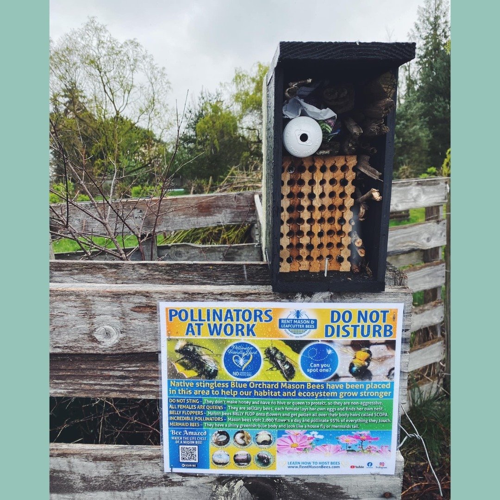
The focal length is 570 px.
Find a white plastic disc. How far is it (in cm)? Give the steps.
Pixel: (302, 136)
Edge pixels: (294, 155), (311, 118)
Apparent size = sqrt((311 - 294)^2 + (155 - 118)^2) = 41 px
Real size: about 4.8 cm
Depth = focal length * real size / apparent size = 570 * 4.8 / 41 = 66.7 cm
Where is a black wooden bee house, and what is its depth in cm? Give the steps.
Pixel: (328, 164)
Edge pixels: (320, 290), (338, 42)
Apparent size = sqrt((338 - 320)^2 + (290 - 42)^2) = 249 px
Real size: about 30.0 cm
Depth = focal length * real size / apparent size = 570 * 30.0 / 249 = 68.7 cm
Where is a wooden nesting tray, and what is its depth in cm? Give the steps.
Pixel: (316, 213)
Edge pixels: (311, 271), (320, 155)
Apparent size = sqrt((320 - 311)^2 + (271 - 155)^2) = 116 px
Real size: about 14.4 cm
Depth = focal length * real size / apparent size = 570 * 14.4 / 116 = 70.8 cm
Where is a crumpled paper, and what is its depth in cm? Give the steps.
Pixel: (306, 110)
Edge pixels: (283, 106), (336, 115)
Apparent size = sqrt((336 - 283)^2 + (115 - 106)^2) = 54 px
Real size: about 6.5 cm
Depth = focal length * real size / apparent size = 570 * 6.5 / 54 = 68.6 cm
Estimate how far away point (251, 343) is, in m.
0.69
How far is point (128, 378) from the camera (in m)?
0.71
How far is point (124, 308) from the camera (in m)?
0.69
